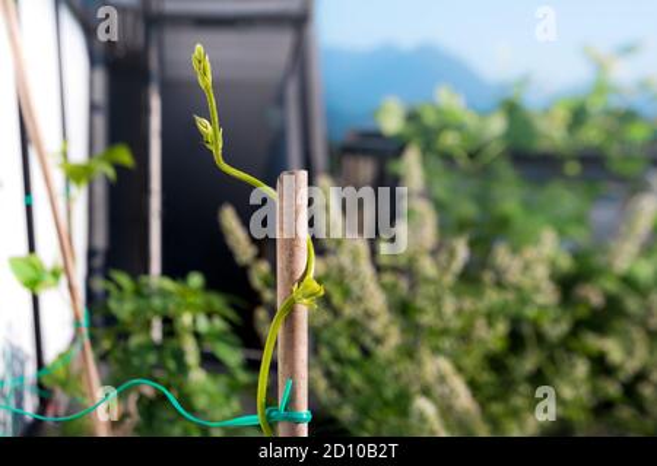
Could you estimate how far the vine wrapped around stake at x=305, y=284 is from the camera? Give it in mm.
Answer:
Roughly 531 mm.
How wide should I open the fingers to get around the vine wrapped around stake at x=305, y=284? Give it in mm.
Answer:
Roughly 49 mm.
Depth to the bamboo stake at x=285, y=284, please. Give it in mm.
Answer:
Roughly 544 mm.
